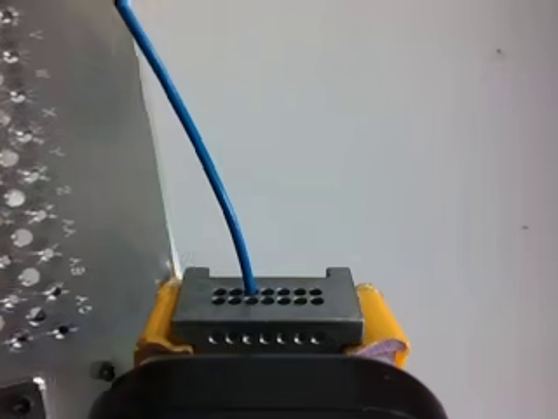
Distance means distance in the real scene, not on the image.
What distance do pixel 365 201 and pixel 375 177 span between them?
0.02m

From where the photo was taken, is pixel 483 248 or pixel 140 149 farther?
pixel 483 248

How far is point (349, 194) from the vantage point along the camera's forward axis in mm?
334

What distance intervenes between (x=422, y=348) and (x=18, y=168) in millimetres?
269

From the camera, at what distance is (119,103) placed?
27.6 cm

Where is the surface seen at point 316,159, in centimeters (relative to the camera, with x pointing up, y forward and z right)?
(3.1, 32.7, 2.3)

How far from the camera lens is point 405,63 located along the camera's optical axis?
0.35 metres

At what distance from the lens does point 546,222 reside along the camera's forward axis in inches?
15.10

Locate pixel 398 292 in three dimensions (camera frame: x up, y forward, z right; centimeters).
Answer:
(-5.4, 34.6, 7.8)

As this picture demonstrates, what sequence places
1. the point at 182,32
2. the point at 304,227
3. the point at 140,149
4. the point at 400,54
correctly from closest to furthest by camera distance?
the point at 140,149 → the point at 182,32 → the point at 304,227 → the point at 400,54

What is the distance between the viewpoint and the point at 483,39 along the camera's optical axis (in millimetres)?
379

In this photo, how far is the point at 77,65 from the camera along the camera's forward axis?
27.0 centimetres

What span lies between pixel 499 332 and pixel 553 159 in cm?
13.4

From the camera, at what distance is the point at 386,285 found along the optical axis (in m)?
0.34

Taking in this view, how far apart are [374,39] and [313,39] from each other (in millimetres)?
42

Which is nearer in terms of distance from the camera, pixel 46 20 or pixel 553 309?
pixel 46 20

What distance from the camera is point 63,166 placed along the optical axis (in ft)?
0.87
